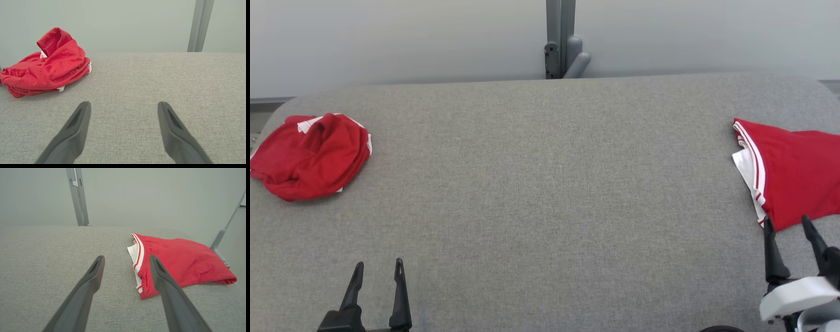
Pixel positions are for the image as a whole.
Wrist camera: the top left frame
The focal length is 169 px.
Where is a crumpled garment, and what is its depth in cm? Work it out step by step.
Pixel: (46, 66)
Opposite edges: (14, 97), (77, 45)
Apparent span = sqrt((77 - 14)**2 + (97 - 45)**2) = 82 px
True span ~ 14.6 cm
Depth = focal length * true span / apparent span = 169 * 14.6 / 82 = 30.1 cm
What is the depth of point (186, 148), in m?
0.08
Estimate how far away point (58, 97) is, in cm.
28.8
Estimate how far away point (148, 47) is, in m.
0.72
